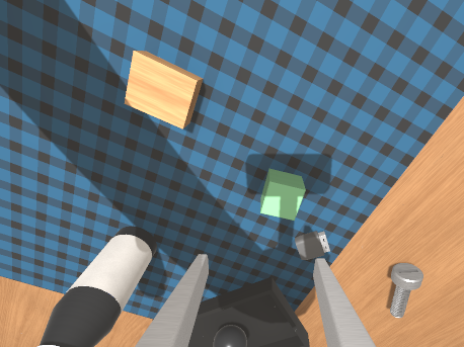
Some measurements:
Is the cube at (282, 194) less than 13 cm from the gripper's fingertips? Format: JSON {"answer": true}
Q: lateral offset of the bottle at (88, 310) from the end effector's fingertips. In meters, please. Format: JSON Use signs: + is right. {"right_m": -0.126}
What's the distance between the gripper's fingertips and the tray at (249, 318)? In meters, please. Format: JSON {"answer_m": 0.215}
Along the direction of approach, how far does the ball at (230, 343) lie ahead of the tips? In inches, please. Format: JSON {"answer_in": 3.2}
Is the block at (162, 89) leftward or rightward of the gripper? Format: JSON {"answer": "left"}
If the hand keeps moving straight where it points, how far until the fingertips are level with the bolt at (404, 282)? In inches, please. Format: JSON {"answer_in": 3.5}
